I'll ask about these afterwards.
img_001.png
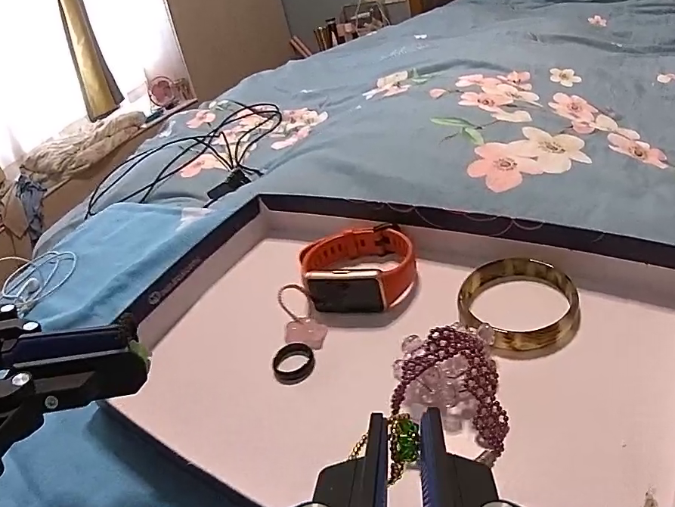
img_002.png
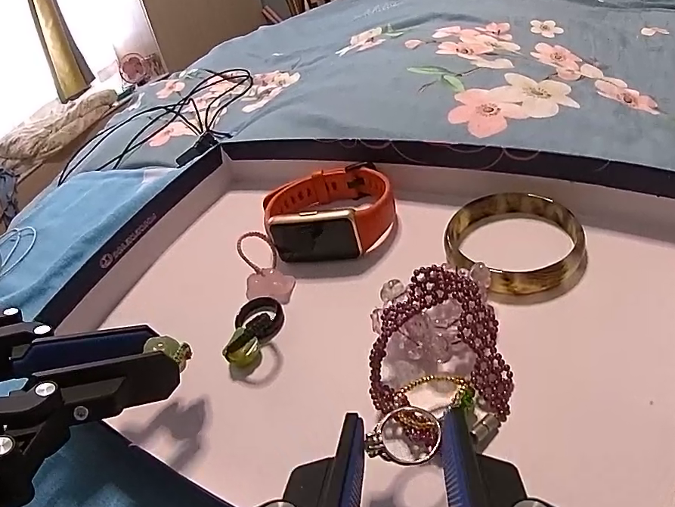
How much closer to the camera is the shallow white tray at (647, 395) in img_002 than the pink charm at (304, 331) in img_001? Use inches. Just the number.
3.8

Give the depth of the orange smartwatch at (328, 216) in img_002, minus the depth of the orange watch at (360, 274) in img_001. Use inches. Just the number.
-1.5

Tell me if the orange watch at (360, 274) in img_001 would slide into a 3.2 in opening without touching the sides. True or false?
true

